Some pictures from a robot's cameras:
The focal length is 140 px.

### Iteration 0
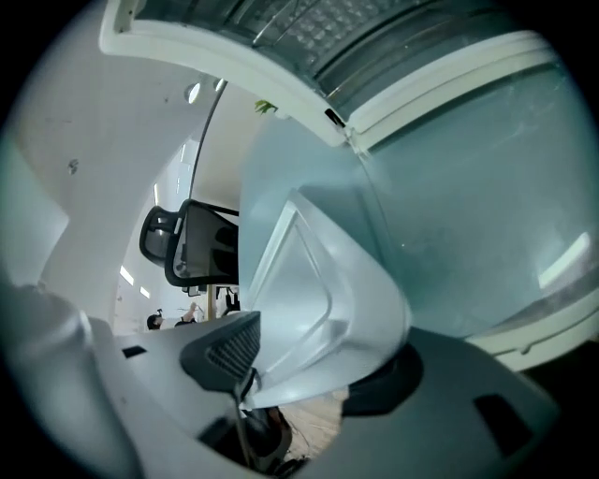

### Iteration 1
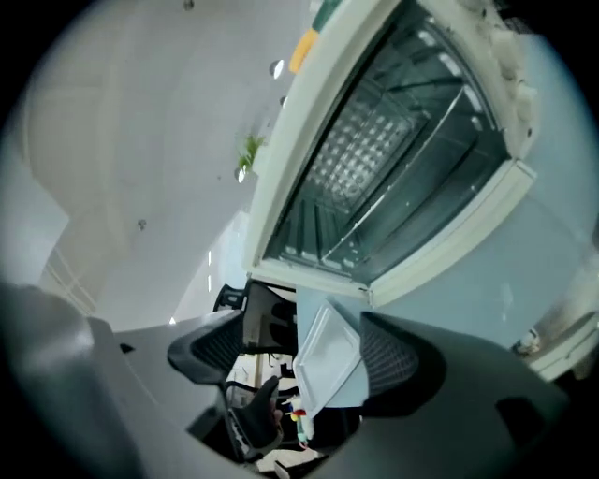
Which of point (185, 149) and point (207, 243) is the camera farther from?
point (207, 243)

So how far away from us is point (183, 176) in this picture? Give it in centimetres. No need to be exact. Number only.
247

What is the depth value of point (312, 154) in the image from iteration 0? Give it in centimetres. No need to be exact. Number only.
20

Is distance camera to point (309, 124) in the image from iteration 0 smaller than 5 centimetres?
no

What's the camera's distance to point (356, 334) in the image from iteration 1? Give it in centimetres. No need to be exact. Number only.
27

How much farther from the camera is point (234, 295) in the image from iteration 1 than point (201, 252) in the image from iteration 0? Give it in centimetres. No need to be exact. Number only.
16

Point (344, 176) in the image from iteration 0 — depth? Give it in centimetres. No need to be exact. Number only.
15

